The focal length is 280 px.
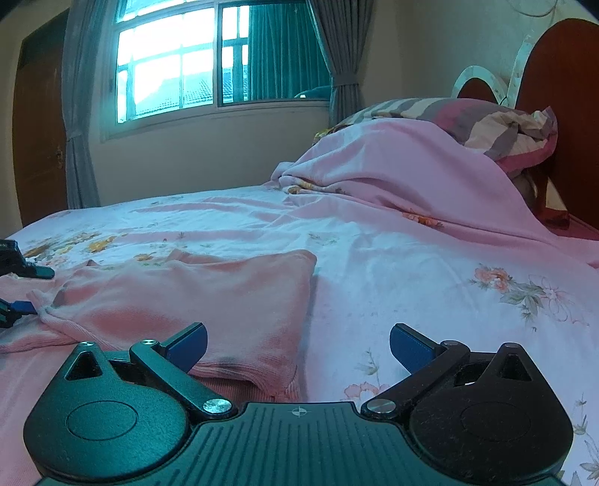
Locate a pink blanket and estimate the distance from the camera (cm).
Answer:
(393,168), 47.9 cm

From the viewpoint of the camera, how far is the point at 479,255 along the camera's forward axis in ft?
1.152

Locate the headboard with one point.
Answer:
[562,94]

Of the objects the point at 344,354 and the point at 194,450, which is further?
the point at 344,354

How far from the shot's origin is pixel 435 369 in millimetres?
71

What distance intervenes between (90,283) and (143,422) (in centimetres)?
31.6

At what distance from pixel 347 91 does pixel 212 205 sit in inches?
50.45

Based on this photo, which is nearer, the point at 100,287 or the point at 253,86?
the point at 100,287

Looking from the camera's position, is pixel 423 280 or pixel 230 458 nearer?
pixel 230 458

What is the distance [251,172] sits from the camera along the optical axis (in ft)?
5.502

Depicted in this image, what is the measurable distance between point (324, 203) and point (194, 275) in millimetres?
314

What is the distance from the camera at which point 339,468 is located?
3.9 cm

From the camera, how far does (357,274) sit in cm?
30.9

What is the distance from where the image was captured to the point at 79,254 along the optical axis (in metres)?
0.431

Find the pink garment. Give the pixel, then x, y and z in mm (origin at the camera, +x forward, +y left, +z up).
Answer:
(195, 299), at (256, 95, -40)

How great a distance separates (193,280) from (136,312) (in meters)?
0.083

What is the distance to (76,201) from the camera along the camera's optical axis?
58.66 inches

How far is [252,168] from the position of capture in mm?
1671

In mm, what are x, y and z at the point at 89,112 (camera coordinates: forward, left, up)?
(1412, 1488, 1057)

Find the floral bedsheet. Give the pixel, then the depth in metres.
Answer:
(393, 269), 0.314 metres

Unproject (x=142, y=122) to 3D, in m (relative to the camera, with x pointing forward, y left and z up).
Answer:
(1.521, 1.021, 0.911)
